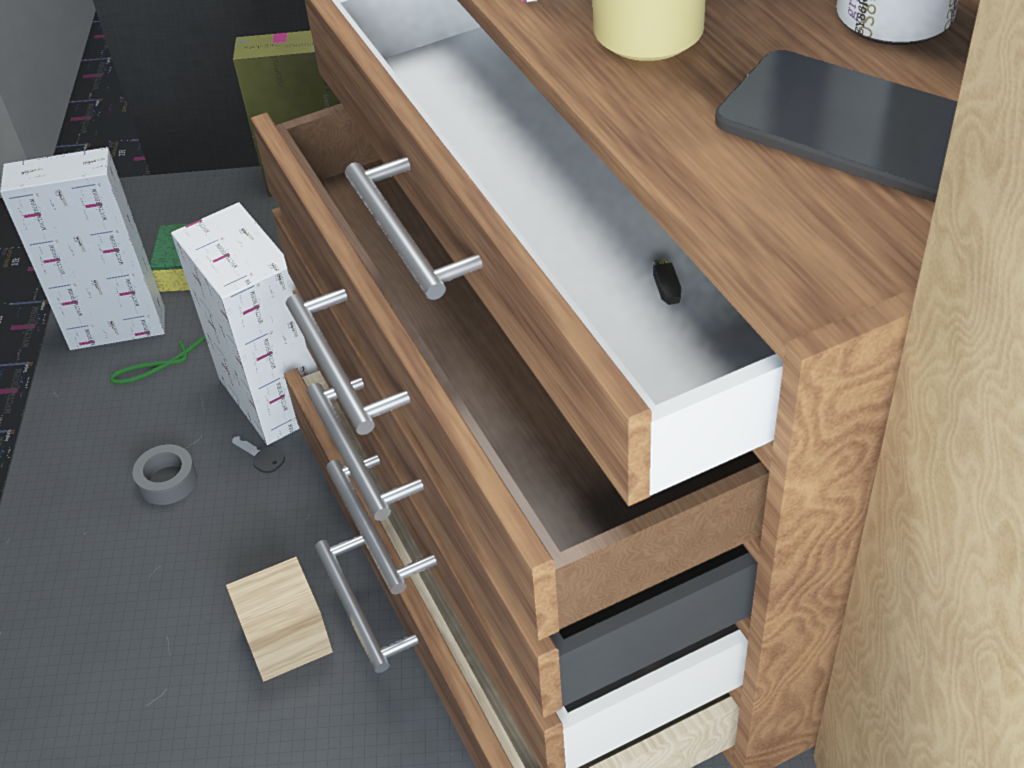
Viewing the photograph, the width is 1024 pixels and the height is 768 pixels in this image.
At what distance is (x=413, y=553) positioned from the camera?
1022mm

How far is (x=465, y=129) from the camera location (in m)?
0.849

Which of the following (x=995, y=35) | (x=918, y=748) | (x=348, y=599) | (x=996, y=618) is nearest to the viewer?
(x=995, y=35)

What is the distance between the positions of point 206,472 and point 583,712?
0.461 meters

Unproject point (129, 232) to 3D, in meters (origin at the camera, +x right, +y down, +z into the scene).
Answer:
(-0.327, -0.130, 1.141)

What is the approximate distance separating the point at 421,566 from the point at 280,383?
0.278m

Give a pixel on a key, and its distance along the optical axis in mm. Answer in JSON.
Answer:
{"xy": [262, 456], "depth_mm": 1114}

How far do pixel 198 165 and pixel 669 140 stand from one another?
1.096 meters

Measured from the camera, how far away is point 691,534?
690mm

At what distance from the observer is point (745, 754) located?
0.867 meters

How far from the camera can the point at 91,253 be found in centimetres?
114.3

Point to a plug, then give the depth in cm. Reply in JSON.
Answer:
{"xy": [667, 281], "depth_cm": 73.1}

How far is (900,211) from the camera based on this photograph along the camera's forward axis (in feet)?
2.149

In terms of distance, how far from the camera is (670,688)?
2.622ft

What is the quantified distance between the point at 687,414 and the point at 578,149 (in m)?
0.268

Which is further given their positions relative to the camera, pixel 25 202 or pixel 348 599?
pixel 25 202

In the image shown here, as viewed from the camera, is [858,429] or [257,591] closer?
[858,429]

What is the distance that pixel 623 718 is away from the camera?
79.7 cm

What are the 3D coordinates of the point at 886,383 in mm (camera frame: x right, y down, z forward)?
(179, 0, 638)
